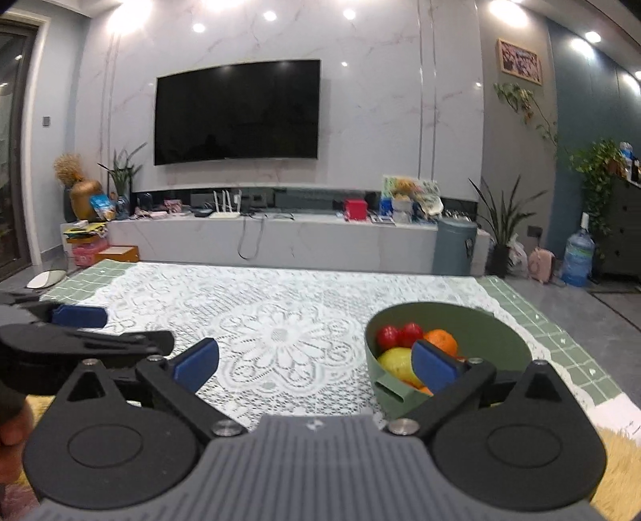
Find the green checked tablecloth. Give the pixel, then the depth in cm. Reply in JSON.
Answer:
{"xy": [541, 321], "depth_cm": 47.7}

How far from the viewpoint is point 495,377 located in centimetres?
7.9

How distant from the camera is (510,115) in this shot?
1699 mm

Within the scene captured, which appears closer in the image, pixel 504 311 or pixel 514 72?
pixel 504 311

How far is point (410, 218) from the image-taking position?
1.911m

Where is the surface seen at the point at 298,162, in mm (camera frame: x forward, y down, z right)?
(1931, -720, -116)

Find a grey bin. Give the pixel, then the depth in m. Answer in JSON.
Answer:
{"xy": [455, 248], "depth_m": 1.580}

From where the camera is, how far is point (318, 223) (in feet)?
5.945

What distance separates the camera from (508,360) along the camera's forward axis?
0.295 metres

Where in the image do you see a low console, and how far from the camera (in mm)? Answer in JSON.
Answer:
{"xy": [281, 240], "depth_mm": 1855}

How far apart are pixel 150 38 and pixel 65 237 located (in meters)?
1.747

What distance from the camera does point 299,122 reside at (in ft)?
5.804

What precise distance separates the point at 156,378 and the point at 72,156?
2885 millimetres

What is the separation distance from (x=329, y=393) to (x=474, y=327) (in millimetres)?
209

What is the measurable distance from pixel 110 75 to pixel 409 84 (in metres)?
2.414

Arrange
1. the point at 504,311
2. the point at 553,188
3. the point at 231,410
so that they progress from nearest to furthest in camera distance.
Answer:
the point at 231,410 < the point at 504,311 < the point at 553,188

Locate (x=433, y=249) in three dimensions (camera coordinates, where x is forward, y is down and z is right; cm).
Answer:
(181.0, -13.2, 74.4)

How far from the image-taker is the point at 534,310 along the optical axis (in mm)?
519

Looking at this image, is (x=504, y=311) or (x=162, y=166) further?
(x=162, y=166)

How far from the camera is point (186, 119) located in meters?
1.774
